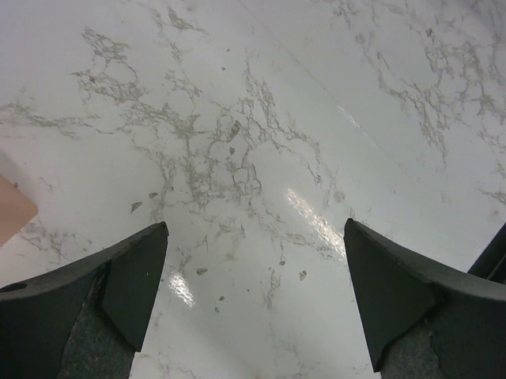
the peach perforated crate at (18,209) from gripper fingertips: 229 millimeters
